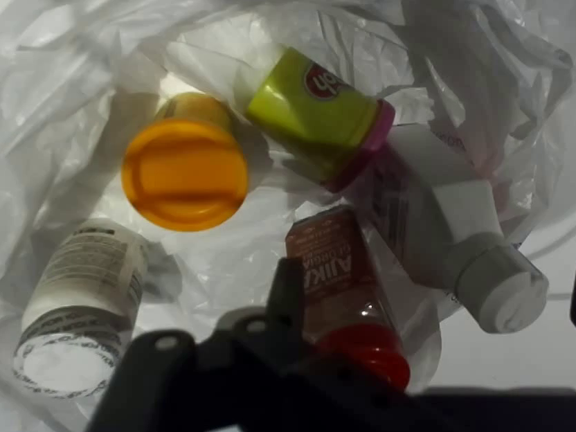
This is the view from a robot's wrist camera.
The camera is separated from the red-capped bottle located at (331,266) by 244 millimeters.
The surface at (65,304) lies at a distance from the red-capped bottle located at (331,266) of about 117 millimeters.
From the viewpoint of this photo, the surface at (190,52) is 238 millimeters away.
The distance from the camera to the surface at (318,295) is 235 millimeters.
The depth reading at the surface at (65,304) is 229 millimeters.
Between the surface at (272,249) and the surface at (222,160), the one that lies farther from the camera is the surface at (272,249).
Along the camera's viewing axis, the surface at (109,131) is 247 millimeters out.
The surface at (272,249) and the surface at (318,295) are 71 millimeters apart.
